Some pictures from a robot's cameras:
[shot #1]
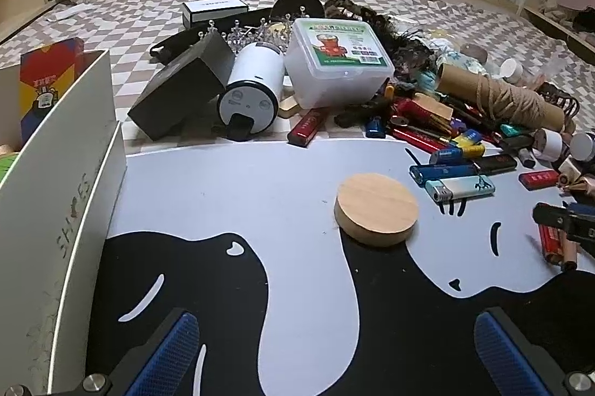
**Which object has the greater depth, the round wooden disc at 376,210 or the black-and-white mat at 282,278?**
the round wooden disc

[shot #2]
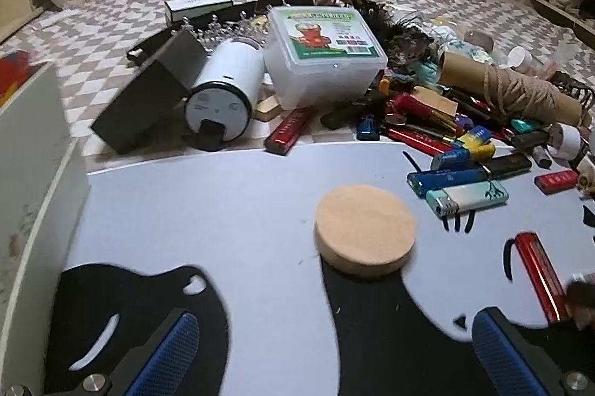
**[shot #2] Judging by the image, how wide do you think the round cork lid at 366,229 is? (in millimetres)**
66 millimetres

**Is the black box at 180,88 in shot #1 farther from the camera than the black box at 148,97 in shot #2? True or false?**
true

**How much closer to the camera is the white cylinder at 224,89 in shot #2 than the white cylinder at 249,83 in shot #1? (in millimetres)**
42 millimetres

